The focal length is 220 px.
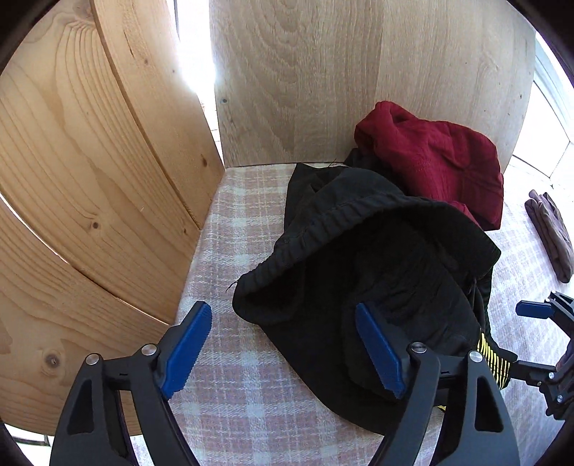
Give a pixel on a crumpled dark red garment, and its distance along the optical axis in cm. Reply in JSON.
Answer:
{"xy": [441, 161], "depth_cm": 13.3}

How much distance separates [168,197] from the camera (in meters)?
0.147

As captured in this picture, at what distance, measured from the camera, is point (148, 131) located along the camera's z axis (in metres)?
0.115

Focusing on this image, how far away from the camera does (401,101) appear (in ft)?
0.585

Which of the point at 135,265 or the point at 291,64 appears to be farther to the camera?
the point at 291,64

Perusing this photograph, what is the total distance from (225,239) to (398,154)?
0.509 ft

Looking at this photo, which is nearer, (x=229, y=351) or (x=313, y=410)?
(x=313, y=410)

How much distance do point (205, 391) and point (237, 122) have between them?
0.235 m

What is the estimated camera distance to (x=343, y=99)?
0.181 metres

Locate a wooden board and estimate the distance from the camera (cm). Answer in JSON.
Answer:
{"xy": [358, 72], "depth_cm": 15.7}

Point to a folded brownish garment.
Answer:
[551,233]

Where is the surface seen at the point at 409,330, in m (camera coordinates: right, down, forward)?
(0.066, 0.046, 0.096)

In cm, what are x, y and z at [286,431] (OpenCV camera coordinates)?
(0.1, 12.3, 10.6)

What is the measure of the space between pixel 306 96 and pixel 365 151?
0.257ft

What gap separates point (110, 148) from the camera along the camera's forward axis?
8.6 centimetres

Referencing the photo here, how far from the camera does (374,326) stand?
8.2cm

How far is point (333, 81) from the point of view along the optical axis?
0.166m

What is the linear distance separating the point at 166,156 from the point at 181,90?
0.060 m

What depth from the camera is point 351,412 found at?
0.102 meters

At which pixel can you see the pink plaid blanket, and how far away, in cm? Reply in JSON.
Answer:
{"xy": [229, 394], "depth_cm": 12.1}

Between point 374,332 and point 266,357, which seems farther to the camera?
point 266,357
